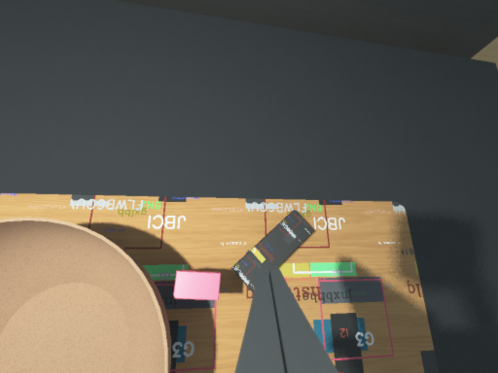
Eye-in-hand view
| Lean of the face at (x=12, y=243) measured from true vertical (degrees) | 23 |
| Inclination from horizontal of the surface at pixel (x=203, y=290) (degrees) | 0 |
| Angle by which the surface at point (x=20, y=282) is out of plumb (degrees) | 52 |
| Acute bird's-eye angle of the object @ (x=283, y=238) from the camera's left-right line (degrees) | 42 |
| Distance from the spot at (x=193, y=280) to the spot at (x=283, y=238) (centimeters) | 13.4 |
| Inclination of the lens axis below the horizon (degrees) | 71 |
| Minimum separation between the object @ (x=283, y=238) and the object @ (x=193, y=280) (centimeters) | 1.6 |
